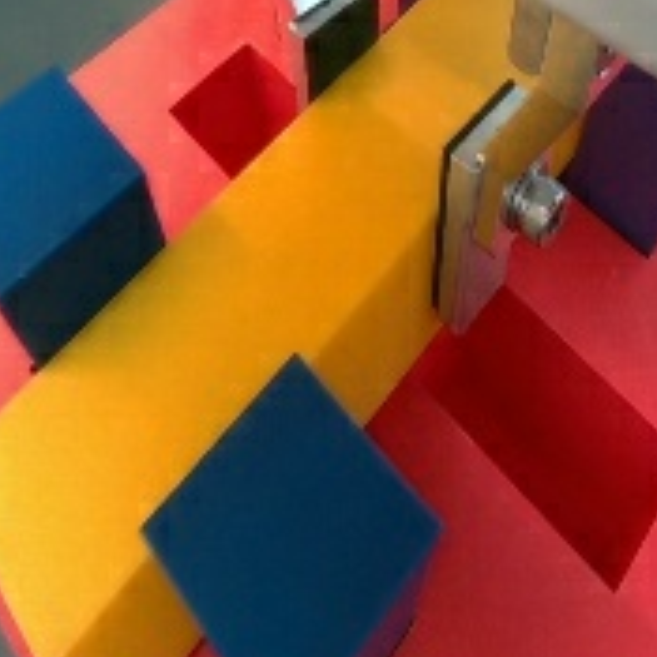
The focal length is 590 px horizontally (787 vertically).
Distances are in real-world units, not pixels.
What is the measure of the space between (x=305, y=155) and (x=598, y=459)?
108mm

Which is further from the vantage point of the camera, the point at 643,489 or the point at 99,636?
the point at 643,489

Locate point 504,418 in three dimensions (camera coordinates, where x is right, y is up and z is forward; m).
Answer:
(0.059, -0.022, 0.191)

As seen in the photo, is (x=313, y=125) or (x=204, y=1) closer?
(x=313, y=125)

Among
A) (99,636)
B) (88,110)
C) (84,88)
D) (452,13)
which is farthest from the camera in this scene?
(84,88)

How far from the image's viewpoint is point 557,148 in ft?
0.492

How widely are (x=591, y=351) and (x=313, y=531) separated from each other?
0.103 m

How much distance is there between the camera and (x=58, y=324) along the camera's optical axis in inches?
4.33

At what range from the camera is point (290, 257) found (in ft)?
0.378

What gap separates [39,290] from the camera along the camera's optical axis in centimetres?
10.3

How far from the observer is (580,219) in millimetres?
169

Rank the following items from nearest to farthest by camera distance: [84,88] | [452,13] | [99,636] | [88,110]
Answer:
[99,636]
[88,110]
[452,13]
[84,88]

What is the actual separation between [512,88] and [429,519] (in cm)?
7.0

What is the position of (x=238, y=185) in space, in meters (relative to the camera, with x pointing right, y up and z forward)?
(-0.018, 0.022, 0.123)

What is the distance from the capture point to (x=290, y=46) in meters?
0.133

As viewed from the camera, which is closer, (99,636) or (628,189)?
(99,636)

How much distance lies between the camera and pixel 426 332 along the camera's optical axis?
140 millimetres

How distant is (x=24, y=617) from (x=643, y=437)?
141 mm

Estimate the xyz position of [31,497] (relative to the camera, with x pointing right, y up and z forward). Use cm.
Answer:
(-4.9, -2.1, 9.9)

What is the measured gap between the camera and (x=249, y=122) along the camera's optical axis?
22.1cm

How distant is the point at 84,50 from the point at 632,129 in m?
0.242

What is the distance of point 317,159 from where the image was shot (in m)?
0.126

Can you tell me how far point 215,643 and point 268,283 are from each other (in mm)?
53
